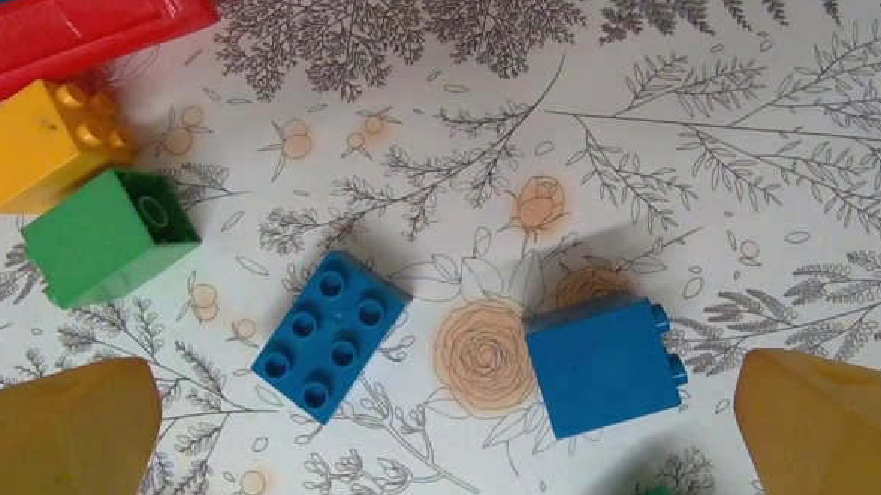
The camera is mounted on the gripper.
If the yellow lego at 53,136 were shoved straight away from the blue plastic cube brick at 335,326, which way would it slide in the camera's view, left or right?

left

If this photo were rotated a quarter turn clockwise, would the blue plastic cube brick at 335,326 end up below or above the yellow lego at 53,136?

below

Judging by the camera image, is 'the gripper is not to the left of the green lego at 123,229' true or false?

true

